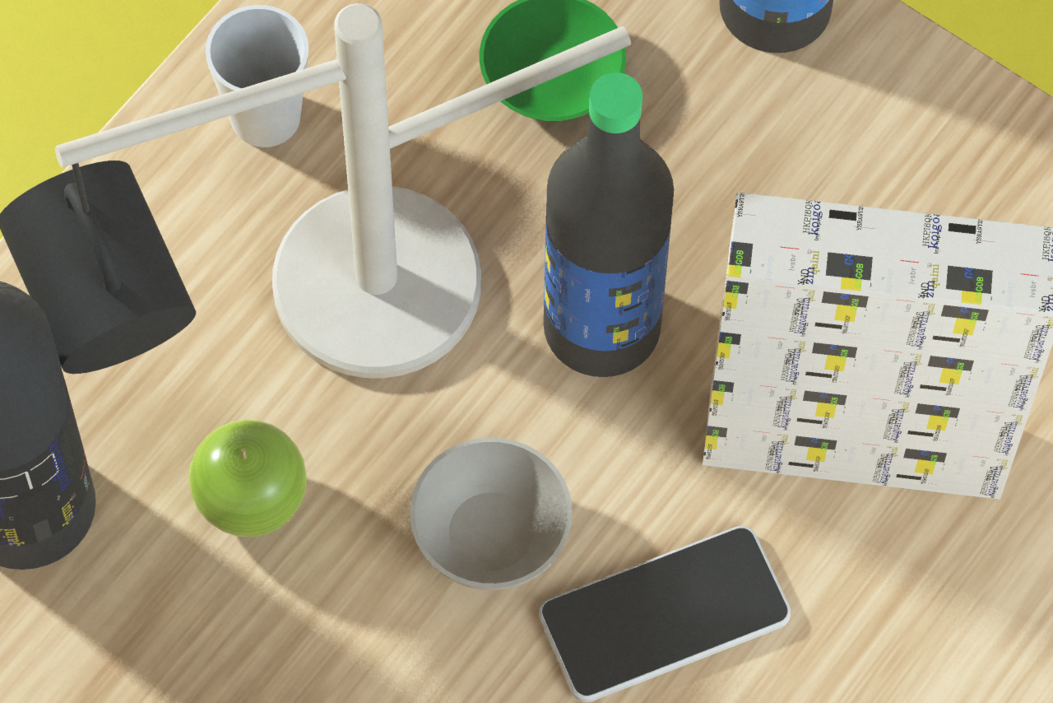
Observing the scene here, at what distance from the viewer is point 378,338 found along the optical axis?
223.4 centimetres

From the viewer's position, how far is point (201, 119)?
6.454ft

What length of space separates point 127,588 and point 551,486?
0.890 ft

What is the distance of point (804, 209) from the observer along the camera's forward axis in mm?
1984

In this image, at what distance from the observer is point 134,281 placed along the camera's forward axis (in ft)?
6.704

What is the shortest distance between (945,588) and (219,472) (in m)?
0.457

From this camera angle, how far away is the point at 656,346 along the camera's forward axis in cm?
224.8

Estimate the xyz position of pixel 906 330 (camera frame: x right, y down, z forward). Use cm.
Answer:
(21.8, -1.2, 200.2)

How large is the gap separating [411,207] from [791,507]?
0.317 metres

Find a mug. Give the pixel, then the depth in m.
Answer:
(96, 267), 2.041 m

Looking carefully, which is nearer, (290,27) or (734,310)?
(734,310)

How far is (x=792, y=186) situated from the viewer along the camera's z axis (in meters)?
2.298

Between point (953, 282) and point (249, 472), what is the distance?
458 millimetres

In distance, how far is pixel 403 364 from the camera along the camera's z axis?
2.227 m

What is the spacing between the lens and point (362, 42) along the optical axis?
1.956m

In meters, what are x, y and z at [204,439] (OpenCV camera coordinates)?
(-0.200, 0.055, 2.166)

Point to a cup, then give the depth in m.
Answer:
(255, 59), 2.295 m
